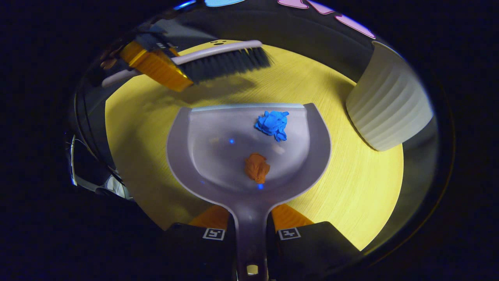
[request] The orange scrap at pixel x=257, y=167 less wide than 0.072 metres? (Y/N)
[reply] Y.
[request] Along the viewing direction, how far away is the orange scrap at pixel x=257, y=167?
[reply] 0.143 metres.
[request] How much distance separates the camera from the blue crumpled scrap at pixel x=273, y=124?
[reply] 0.159 metres.
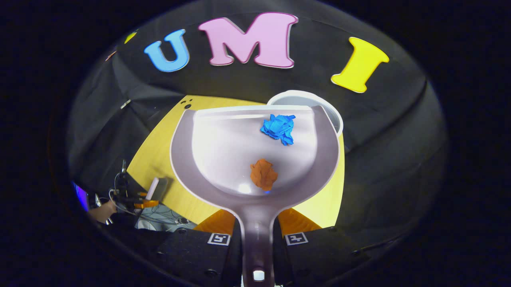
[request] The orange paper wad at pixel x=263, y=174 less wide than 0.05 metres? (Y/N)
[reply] Y.
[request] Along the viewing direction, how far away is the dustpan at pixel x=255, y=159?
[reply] 0.155 metres.
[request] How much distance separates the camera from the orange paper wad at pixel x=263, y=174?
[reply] 0.147 metres.
